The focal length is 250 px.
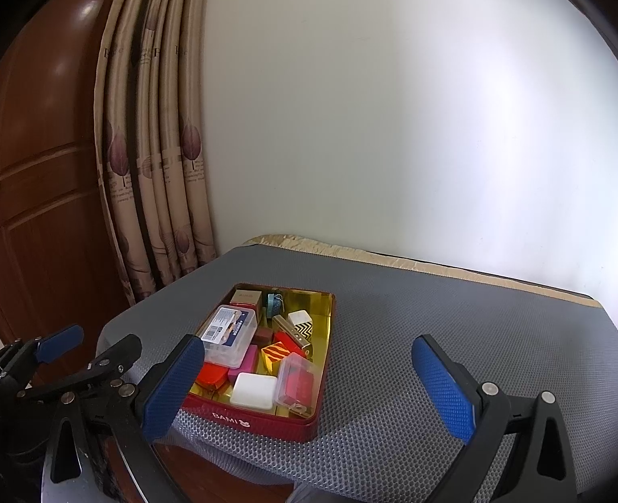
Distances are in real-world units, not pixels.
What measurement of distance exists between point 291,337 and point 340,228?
1.505 ft

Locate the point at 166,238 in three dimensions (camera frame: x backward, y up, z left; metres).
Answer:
(-0.831, 0.054, 0.537)

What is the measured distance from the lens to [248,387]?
25.6 centimetres

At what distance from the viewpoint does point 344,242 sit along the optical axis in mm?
753

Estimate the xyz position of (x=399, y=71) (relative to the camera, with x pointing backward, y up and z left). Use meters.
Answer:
(-0.494, 0.474, -0.237)

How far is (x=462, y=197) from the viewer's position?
54.4cm

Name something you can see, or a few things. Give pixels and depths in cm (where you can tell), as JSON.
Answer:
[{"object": "clear box", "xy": [228, 334]}, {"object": "red tin", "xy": [265, 424], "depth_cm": 20.7}]

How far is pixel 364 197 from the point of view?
2.213 feet

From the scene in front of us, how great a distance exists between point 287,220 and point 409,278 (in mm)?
443

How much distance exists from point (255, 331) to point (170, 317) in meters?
0.206

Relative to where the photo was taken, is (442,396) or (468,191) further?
(468,191)

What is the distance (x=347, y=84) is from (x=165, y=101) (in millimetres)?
652

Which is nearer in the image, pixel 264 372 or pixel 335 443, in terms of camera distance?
pixel 335 443

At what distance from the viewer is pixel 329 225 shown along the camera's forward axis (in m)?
0.757

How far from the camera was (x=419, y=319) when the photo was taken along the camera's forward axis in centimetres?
40.6

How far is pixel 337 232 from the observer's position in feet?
2.469

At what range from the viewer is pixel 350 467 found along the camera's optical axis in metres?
0.181

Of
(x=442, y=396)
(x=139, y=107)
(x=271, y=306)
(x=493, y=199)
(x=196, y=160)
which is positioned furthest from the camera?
(x=196, y=160)
